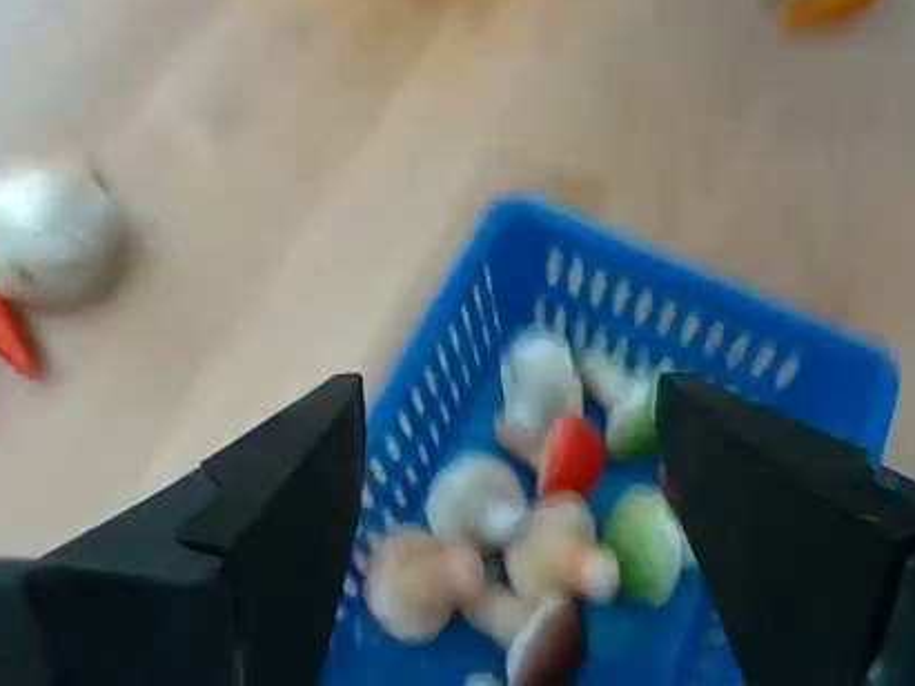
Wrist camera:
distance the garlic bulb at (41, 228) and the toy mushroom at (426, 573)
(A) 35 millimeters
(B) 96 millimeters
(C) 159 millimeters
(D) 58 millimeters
C
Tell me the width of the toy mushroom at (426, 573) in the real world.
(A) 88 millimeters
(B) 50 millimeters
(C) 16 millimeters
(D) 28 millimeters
D
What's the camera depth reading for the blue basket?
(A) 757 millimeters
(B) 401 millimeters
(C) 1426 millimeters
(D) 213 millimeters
D
